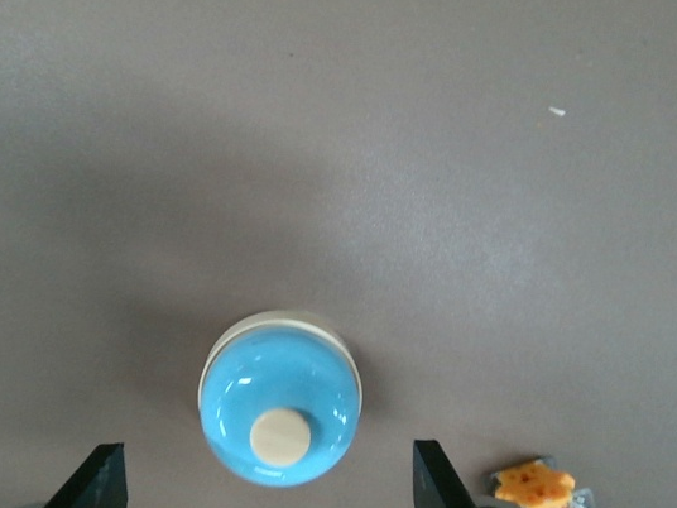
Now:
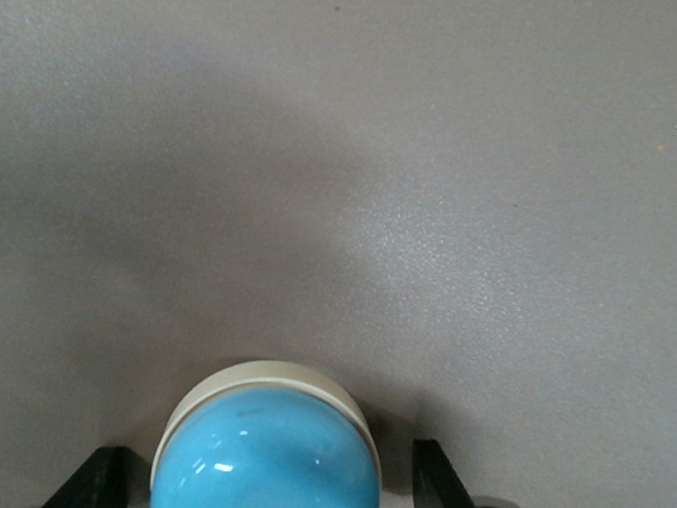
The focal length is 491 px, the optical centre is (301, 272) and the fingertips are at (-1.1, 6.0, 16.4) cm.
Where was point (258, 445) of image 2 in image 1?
[269, 362]
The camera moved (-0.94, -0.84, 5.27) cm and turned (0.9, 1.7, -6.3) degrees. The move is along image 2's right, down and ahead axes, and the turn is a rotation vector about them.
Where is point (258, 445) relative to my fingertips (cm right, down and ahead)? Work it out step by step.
Same point in image 1: (269, 362)
Lens distortion: small
Corrected for the turn = (269, 362) rotated by (-0.9, -1.7, 6.3) degrees = (244, 365)
Shift in y = 365 - 445 = -80 px
Pixels from centre = 365 - 272 = 93 px
Depth = (focal length × move down - pixels from centre × move ahead) / shift = (491 × (-0.84) - 93 × 5.27) / (-80) = (-412.44 - 490.11) / (-80) = -902.55 / (-80) = 11.3 cm
Right of the camera = (x - centre x) × depth / focal length = (258 - 301) × 11.3 / 491 = -1.0 cm
Down from the camera = (y - centre y) × depth / focal length = (445 - 272) × 11.3 / 491 = 4.0 cm
Offset = (right, down, depth) - fingertips = (-1.0, 4.0, 11.3) - (-1.1, 6.0, 16.4) = (0.1, -2.0, -5.1) cm
If I closed now, would that point be between the fingertips? no
